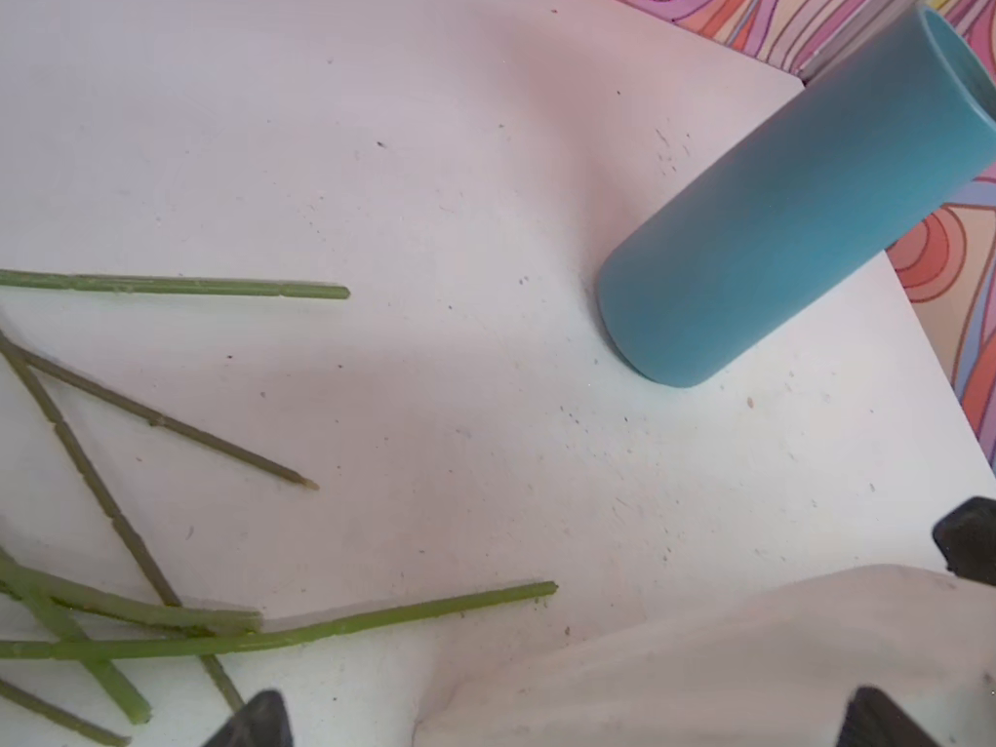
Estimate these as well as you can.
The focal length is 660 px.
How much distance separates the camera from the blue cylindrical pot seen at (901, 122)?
10.9 in.
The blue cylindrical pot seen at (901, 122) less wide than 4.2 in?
Yep.
